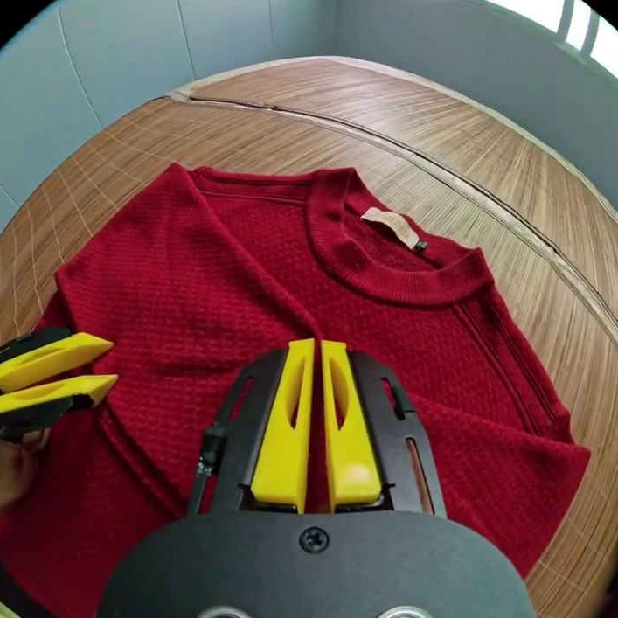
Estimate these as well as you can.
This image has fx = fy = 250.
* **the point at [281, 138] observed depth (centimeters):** 38.8
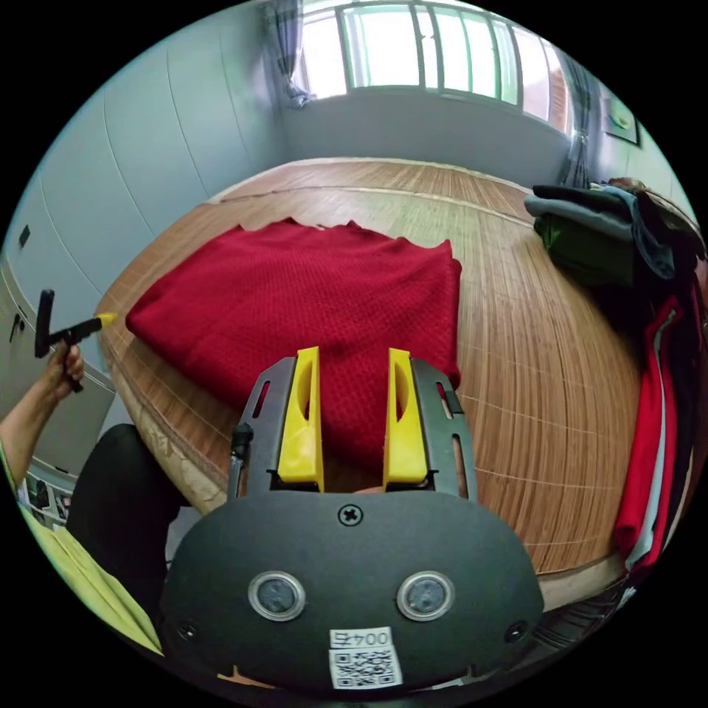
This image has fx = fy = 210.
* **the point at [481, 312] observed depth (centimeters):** 29.1
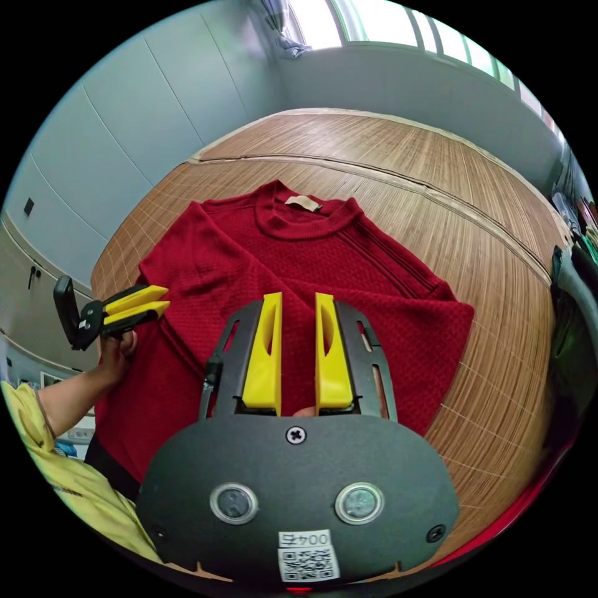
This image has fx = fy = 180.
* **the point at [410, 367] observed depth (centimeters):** 17.1
